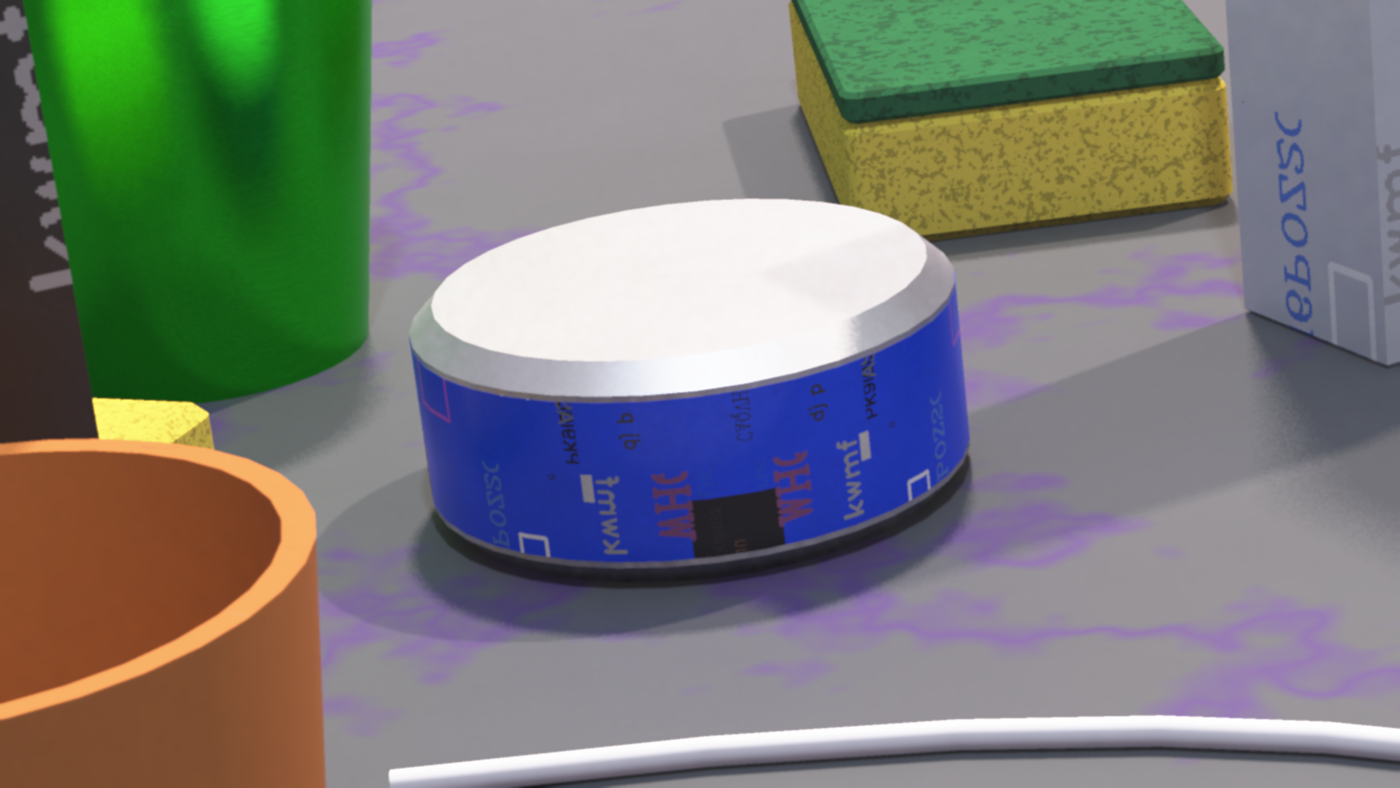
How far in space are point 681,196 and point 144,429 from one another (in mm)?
206

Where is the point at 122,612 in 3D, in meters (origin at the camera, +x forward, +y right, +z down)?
(0.349, -0.055, 0.021)

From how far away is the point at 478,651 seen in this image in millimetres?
529

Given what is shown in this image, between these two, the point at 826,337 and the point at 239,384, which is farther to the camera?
the point at 239,384

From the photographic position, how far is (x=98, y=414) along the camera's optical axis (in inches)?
21.85

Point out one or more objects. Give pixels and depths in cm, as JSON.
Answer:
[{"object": "can", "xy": [691, 389], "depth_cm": 53.1}]

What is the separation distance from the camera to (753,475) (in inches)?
21.10

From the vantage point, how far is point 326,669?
529mm

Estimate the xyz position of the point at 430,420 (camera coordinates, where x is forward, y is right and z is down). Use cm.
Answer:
(56.0, -4.1, 0.4)

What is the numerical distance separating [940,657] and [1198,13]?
0.344 metres

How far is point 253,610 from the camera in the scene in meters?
0.304

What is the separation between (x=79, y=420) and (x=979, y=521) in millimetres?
215

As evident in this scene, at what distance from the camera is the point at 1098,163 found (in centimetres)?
68.2

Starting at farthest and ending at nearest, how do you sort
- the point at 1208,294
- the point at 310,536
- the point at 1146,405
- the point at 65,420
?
1. the point at 1208,294
2. the point at 1146,405
3. the point at 65,420
4. the point at 310,536

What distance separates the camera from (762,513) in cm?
53.8

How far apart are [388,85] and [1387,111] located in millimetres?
316

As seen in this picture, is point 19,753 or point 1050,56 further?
point 1050,56

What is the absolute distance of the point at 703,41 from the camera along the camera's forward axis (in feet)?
2.778
